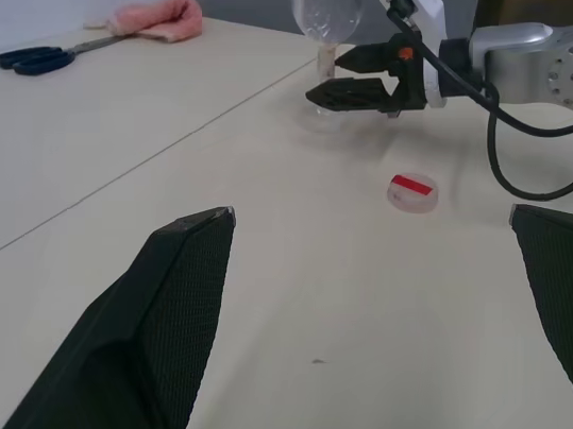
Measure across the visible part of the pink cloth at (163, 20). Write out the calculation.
True span ≈ 13.3 cm
Opposite edges: (112, 32), (201, 12)
Apparent span = sqrt((201 - 112)^2 + (32 - 12)^2) = 91 px
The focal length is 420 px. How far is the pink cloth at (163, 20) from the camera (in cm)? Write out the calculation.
Depth = focal length * true span / apparent span = 420 * 13.3 / 91 = 61.4 cm
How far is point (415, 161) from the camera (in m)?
0.37
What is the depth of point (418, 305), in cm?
25.0
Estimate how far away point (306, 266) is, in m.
0.27
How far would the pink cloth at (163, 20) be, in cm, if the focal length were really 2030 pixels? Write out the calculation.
Depth = focal length * true span / apparent span = 2030 * 13.3 / 91 = 296.7 cm
